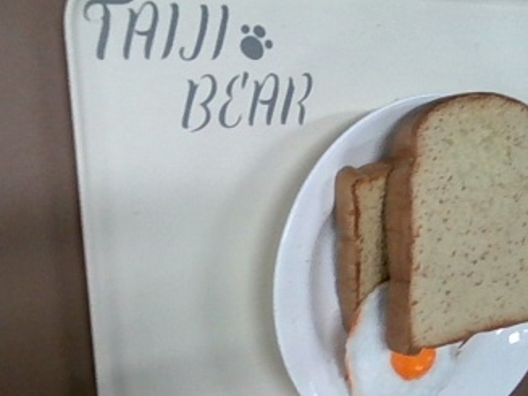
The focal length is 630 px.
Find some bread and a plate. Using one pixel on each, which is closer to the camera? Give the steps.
Bread: at (467, 186), depth: about 35.2 cm
Plate: at (494, 359), depth: about 42.9 cm
Compare the depths: 35.2 < 42.9
Answer: bread
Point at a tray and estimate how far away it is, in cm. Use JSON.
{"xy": [218, 76], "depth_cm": 34.8}
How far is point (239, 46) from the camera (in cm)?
34.9
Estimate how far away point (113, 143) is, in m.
0.331
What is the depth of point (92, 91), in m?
0.322
